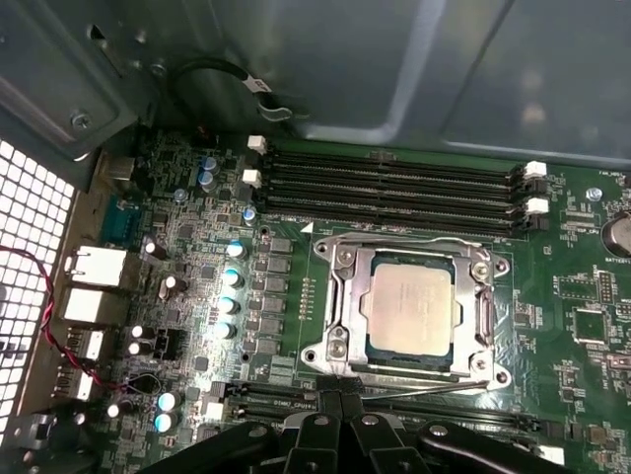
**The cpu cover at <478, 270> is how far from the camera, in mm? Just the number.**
198

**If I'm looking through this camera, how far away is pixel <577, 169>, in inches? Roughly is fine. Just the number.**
9

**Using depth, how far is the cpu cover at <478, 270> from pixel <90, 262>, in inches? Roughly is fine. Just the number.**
7

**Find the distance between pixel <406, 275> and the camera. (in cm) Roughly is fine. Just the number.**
20

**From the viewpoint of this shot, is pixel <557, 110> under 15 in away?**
Yes.

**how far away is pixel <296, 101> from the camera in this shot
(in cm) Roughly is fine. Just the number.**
20

